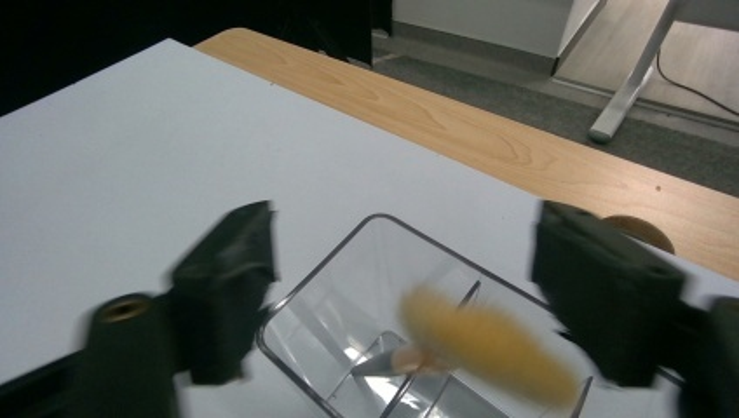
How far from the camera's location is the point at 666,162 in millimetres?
1200

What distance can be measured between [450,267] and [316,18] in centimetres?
148.5

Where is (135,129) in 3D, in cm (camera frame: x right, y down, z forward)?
(-22.1, -7.5, 35.6)

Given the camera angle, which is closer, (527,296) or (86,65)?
(527,296)

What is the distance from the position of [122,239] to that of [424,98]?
29.9 centimetres

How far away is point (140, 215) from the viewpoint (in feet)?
0.94

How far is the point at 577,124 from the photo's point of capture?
134.5 centimetres

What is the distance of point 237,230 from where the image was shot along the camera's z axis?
8.1 cm

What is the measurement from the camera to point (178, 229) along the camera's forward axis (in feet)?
0.90

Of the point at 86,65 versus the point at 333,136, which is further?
the point at 86,65

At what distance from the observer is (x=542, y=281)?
0.298ft

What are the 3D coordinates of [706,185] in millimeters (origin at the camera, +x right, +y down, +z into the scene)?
(1016, -69, 1130)

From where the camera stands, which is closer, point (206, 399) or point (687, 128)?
point (206, 399)

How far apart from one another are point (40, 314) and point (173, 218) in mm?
96

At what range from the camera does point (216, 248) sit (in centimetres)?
7.4

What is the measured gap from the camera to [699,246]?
25.8 centimetres

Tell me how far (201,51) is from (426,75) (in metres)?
1.26
